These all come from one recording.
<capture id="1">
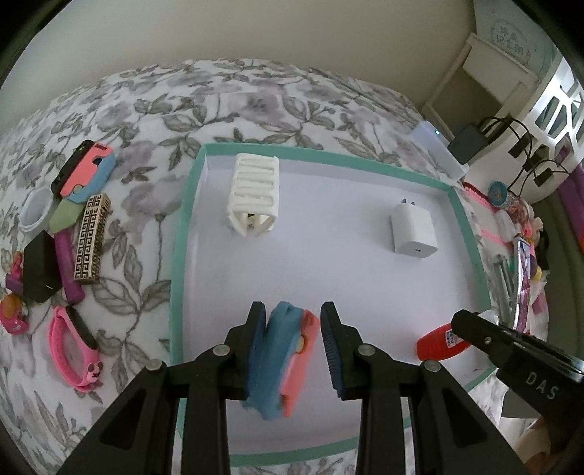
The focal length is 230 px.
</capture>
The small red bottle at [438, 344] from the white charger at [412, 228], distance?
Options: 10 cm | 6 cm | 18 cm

10 cm

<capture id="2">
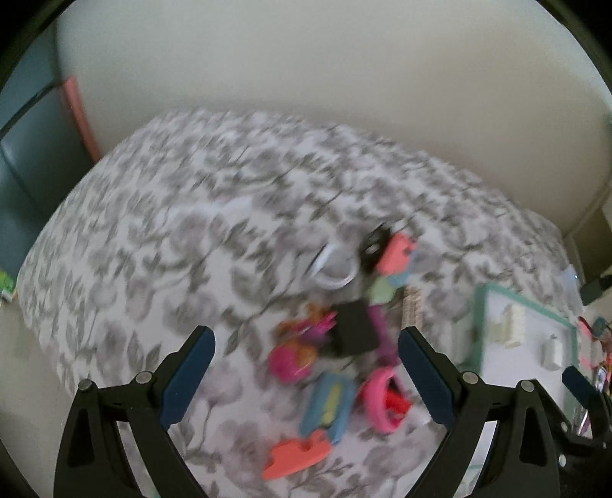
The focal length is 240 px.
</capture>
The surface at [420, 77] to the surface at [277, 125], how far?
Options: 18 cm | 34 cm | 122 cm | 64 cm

34 cm

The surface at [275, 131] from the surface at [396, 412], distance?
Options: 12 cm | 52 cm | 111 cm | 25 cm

52 cm

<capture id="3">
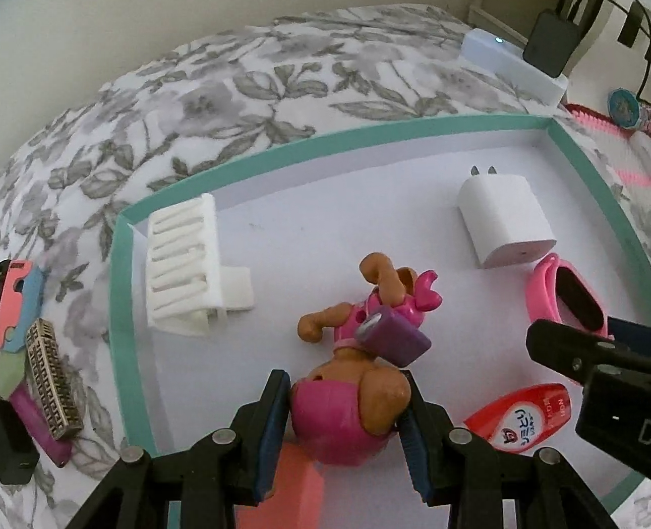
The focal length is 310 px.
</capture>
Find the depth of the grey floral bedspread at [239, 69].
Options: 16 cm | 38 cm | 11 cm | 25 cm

25 cm

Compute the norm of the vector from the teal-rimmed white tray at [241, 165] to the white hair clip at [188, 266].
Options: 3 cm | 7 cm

7 cm

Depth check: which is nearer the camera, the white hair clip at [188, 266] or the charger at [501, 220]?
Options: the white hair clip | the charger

the white hair clip

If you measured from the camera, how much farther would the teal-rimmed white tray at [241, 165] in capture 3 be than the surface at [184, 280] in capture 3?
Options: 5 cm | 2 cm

5 cm

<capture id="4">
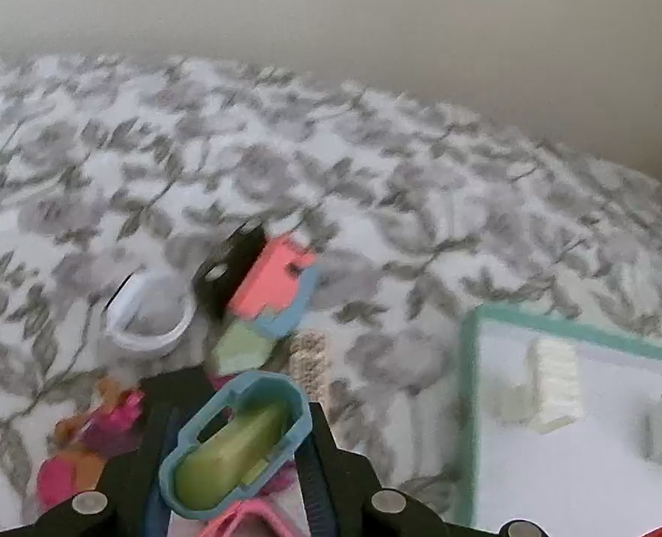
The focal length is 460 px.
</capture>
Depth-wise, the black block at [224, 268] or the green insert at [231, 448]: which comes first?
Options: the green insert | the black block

the green insert

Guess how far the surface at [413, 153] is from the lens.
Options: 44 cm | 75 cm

44 cm

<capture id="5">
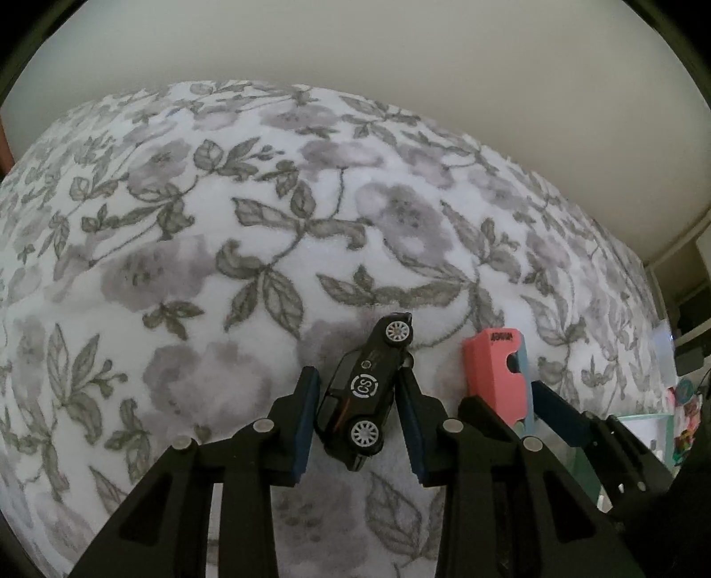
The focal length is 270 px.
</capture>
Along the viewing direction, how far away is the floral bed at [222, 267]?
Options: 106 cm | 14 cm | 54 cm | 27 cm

14 cm

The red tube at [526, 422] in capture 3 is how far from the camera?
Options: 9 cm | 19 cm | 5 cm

9 cm

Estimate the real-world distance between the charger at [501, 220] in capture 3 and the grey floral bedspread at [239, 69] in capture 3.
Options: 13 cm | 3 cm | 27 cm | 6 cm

27 cm

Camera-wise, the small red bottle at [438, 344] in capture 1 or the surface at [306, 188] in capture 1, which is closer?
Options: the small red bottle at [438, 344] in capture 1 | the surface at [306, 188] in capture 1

the small red bottle at [438, 344] in capture 1

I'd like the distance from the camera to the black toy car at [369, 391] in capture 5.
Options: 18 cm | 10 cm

10 cm

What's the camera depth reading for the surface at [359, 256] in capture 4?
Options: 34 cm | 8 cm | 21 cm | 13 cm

34 cm

